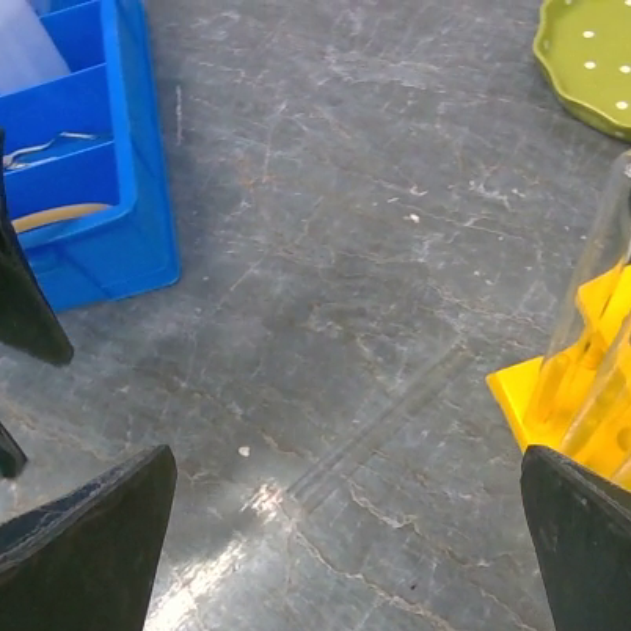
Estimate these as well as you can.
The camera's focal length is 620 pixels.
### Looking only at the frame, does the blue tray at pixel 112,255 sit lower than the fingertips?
no

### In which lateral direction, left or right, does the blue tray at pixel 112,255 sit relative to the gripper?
left

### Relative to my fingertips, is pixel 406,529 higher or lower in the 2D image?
lower

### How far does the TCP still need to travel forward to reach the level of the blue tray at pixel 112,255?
24.1 centimetres

